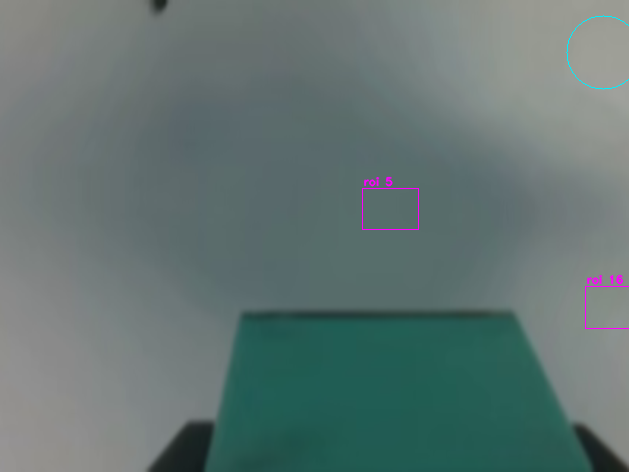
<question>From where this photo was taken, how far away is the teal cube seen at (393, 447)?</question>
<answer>3.9 inches</answer>
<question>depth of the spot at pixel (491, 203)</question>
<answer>6.2 inches</answer>
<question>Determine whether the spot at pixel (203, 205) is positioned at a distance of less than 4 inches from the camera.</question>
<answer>no</answer>
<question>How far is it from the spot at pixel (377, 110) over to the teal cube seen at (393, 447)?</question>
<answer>2.9 inches</answer>
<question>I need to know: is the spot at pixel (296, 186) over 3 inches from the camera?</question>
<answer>yes</answer>
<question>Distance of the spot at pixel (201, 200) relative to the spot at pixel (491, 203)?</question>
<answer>2.1 inches</answer>
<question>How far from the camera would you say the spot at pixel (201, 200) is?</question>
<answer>6.5 inches</answer>
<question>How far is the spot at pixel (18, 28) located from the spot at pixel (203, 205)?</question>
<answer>1.7 inches</answer>
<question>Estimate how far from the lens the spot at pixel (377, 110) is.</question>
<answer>6.1 inches</answer>
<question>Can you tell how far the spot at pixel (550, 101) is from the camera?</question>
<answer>6.0 inches</answer>
